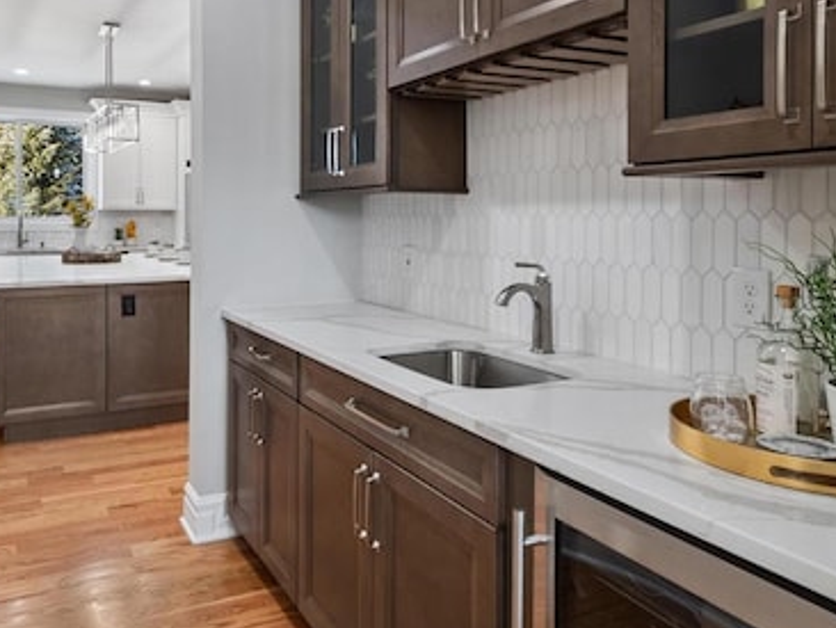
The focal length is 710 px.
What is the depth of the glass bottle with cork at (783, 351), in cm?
111.9
